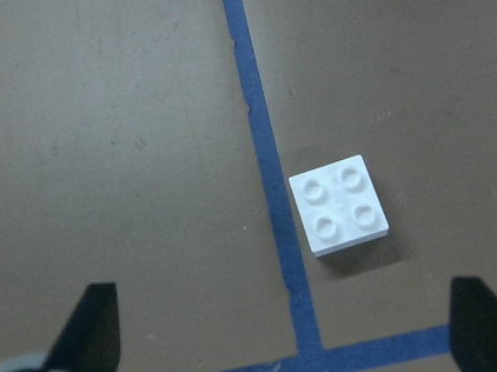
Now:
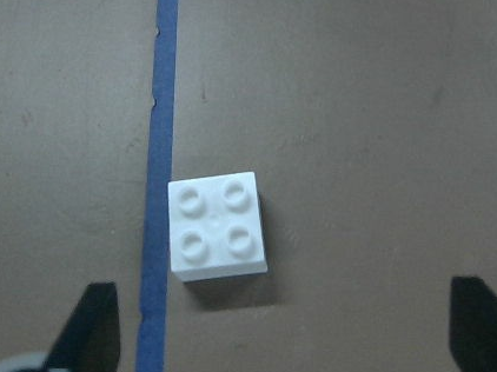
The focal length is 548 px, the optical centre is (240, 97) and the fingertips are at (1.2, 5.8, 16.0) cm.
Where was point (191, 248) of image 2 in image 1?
[325, 229]
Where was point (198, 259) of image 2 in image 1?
[333, 238]
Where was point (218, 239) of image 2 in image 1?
[346, 218]
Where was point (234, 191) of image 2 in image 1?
[349, 174]
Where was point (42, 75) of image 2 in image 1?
[142, 103]
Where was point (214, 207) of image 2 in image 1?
[335, 192]
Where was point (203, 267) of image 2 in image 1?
[338, 243]
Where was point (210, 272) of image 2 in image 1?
[343, 245]
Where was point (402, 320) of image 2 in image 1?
out of view
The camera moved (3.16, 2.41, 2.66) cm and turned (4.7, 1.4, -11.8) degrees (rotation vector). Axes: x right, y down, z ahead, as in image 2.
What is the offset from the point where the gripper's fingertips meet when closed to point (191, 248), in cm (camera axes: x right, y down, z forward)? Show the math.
Same point in image 1: (325, 229)
Lens distortion: small
Without the rotation = (325, 229) rotated by (-4.7, -1.4, 11.8) degrees = (279, 291)
Disparity in x = 279 - 191 = 88 px
Pixels from centre = 279 - 240 = 39 px
Depth = (focal length * move right - pixels from centre * move ahead) / disparity = (548 * 3.16 - 39 * 2.66) / 88 = (1731.68 - 103.74) / 88 = 1627.94 / 88 = 18.5 cm
Right of the camera = (x - centre x) * depth / focal length = (191 - 240) * 18.5 / 548 = -1.7 cm
Down from the camera = (y - centre y) * depth / focal length = (248 - 97) * 18.5 / 548 = 5.1 cm
From the fingertips = (right, down, depth) - fingertips = (-1.7, 5.1, 18.5) - (1.2, 5.8, 16.0) = (-2.9, -0.7, 2.5) cm
Is that point where the fingertips would close? no
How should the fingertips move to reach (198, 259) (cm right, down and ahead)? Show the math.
Same point in image 1: (333, 238)
Lens distortion: small
Without the rotation = (333, 238) rotated by (-4.7, -1.4, 11.8) degrees = (285, 301)
Disparity in x = 285 - 198 = 87 px
Pixels from centre = 285 - 240 = 45 px
Depth = (focal length * move right - pixels from centre * move ahead) / disparity = (548 * 3.16 - 45 * 2.66) / 87 = (1731.68 - 119.7) / 87 = 1611.98 / 87 = 18.5 cm
Right of the camera = (x - centre x) * depth / focal length = (198 - 240) * 18.5 / 548 = -1.4 cm
Down from the camera = (y - centre y) * depth / focal length = (259 - 97) * 18.5 / 548 = 5.5 cm
From the fingertips = (right, down, depth) - fingertips = (-1.4, 5.5, 18.5) - (1.2, 5.8, 16.0) = (-2.6, -0.3, 2.5) cm
Is that point where the fingertips would close? no
